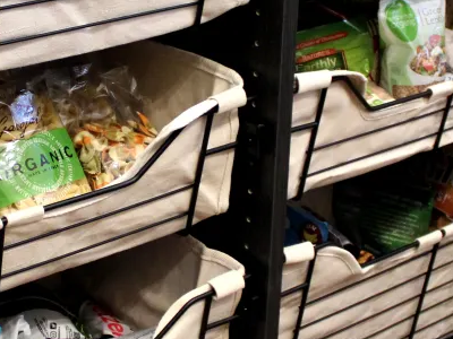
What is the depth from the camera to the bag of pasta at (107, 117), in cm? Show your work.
Edges: (81, 62), (130, 172)
Physical size across the view ≈ 14.7 cm
Size in the image = √((130 − 81)² + (172 − 62)²) = 120 px
Focal length ≈ 1160 px
Depth = focal length × physical size / size in the image = 1160 × 14.7 / 120 = 142.1 cm
